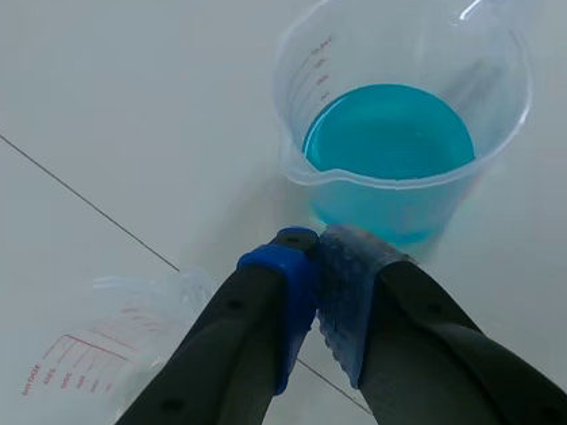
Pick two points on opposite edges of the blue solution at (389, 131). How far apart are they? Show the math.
Actual size ≈ 7.4 cm
Edges: (308, 131), (467, 131)
Size in pixels = 467 - 308 = 159 px
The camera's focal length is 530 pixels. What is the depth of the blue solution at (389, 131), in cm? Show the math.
Distance = focal length * actual size / size in pixels = 530 * 7.4 / 159 = 24.7 cm
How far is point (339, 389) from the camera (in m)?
0.235
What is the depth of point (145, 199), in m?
0.287
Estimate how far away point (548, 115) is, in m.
0.268
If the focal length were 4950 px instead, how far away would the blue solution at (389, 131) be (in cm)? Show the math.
Distance = focal length * actual size / size in pixels = 4950 * 7.4 / 159 = 230.4 cm
